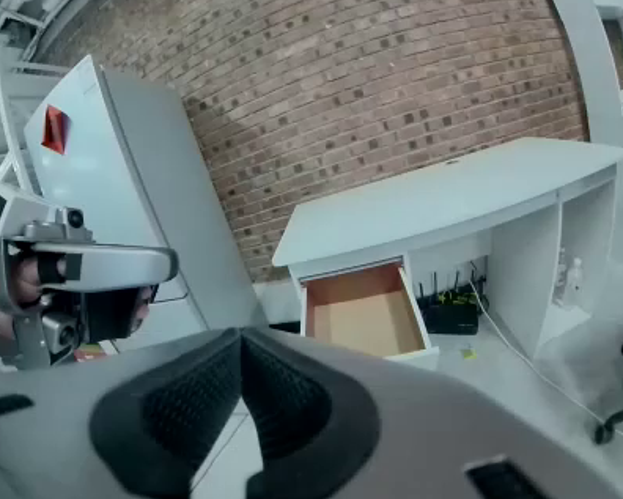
Say which is nearer to the lens: the point at (381, 194) or the point at (361, 167).
Answer:
The point at (381, 194).
So how far away from us is the point at (148, 13) in this picture?
Answer:
27.4 inches.
Depth of the point at (372, 155) from the viewer?
Answer:
41.7 inches.
quick q: the point at (247, 323) under 70 inches from the cam?
Answer:
Yes.
